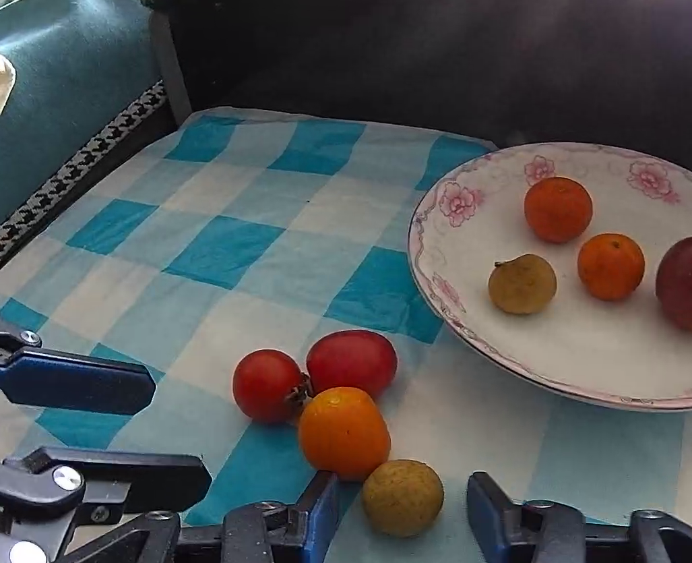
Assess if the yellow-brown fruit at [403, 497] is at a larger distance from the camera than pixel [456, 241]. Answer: No
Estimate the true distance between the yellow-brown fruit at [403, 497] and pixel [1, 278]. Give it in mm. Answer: ~336 millimeters
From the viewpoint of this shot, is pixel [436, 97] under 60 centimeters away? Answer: Yes
